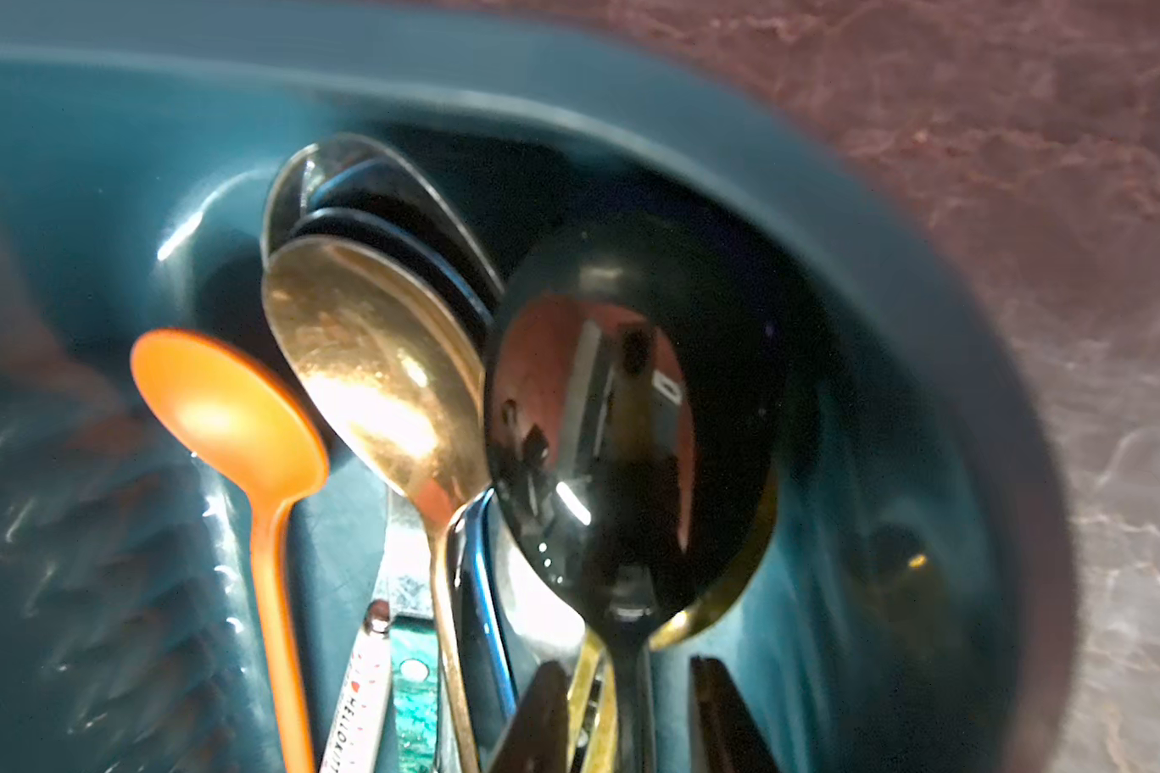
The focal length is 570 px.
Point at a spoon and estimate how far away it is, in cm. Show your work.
Pixel: (378, 351)
Edges: (300, 237), (477, 494)
Apparent span = √((477 - 300)² + (494 - 237)²) = 312 px
Physical span ≈ 4.9 cm
Depth = focal length · physical span / apparent span = 570 · 4.9 / 312 = 9.0 cm
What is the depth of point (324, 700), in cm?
16.1
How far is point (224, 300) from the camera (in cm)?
11.9
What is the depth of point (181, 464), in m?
0.134
